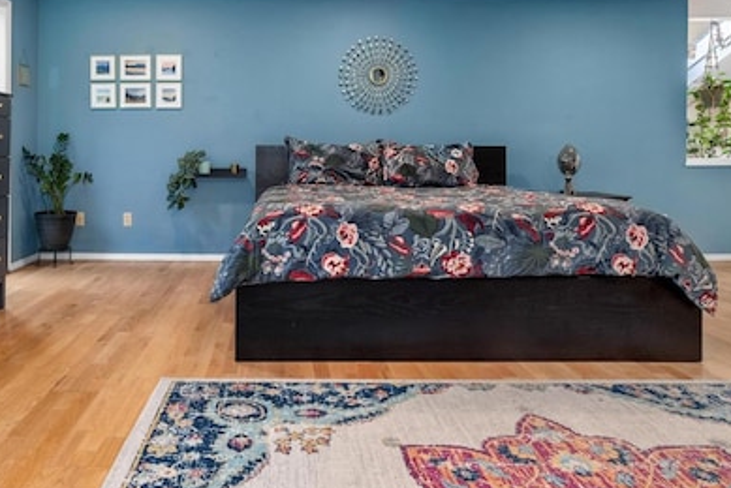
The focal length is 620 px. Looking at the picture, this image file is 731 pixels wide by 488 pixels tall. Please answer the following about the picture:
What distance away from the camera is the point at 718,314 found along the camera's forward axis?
3530mm

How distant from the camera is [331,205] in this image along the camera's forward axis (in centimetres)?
265

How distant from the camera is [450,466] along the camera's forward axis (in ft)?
5.78

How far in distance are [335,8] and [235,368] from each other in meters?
3.54

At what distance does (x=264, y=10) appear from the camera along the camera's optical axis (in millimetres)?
5039

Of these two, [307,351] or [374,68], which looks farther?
[374,68]

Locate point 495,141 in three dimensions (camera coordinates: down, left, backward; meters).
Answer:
(-0.89, -1.11, -5.25)

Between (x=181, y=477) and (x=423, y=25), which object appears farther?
(x=423, y=25)

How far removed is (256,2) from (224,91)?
79 cm

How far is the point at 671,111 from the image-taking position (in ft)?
17.4

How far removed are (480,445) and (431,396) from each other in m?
0.41

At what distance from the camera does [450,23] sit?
5.11m

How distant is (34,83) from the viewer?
16.2 feet

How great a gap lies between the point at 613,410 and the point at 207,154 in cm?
392

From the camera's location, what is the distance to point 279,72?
510 cm

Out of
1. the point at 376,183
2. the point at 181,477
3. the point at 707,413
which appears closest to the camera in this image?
the point at 181,477

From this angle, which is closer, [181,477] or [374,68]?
[181,477]

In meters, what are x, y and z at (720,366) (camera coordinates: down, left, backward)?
(0.51, -1.49, -2.65)

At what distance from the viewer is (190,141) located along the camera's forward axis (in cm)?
513

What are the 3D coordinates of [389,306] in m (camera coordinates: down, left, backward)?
(0.26, -0.10, -2.65)

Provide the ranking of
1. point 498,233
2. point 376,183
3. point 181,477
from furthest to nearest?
point 376,183 > point 498,233 > point 181,477

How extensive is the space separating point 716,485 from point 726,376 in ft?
3.31

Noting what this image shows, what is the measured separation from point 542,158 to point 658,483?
394 cm
